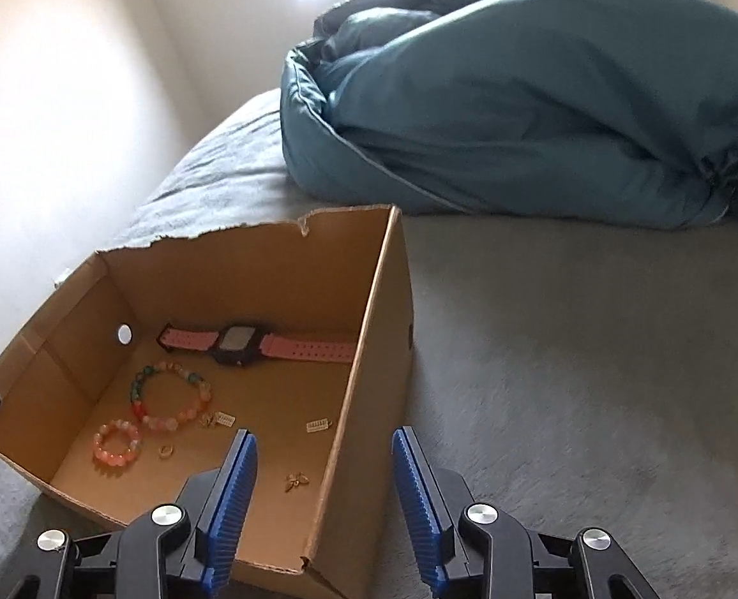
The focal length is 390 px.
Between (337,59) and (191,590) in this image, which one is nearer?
(191,590)

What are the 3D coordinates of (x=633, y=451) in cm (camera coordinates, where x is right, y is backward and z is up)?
(17.0, -19.0, -8.7)

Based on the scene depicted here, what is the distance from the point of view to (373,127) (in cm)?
43.8

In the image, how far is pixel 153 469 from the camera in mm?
243

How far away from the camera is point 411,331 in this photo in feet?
0.910

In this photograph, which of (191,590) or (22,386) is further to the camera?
(22,386)

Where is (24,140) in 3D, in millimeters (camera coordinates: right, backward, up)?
(-1174, -891, 628)

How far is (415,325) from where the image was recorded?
1.042 ft

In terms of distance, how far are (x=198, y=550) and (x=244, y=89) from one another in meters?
2.108

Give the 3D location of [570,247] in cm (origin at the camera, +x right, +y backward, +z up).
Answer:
(20.5, -35.8, 5.8)

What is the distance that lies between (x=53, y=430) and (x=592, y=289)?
19.54 inches

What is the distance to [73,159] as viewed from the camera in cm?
110.8

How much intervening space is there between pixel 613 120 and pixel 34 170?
157.7 centimetres

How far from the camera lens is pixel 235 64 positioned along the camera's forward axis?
5.367ft

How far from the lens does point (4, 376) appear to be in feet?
0.676

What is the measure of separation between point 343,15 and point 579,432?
804mm

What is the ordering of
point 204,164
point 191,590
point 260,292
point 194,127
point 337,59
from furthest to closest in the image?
point 194,127 → point 204,164 → point 337,59 → point 260,292 → point 191,590

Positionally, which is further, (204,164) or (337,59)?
(204,164)

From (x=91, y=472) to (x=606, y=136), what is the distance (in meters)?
0.599

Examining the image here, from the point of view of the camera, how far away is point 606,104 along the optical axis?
12.17 inches

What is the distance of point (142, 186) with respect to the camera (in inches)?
56.91

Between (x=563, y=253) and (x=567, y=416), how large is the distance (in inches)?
7.37

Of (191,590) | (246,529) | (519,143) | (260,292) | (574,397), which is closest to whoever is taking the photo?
(191,590)
